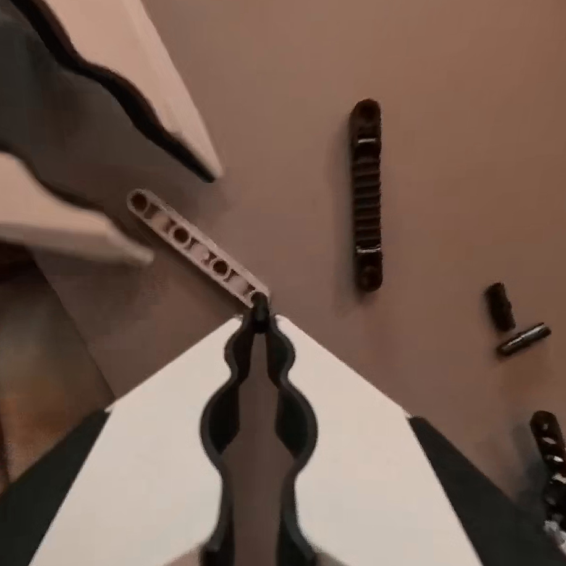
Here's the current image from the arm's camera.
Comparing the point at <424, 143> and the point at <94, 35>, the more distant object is the point at <424, 143>.
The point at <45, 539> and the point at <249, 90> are 135 millimetres apart.
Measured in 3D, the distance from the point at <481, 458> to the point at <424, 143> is 115 millimetres.
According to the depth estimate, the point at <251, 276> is 170 millimetres from the camera.
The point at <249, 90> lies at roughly 161 millimetres from the camera.
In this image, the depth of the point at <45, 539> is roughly 64 millimetres.
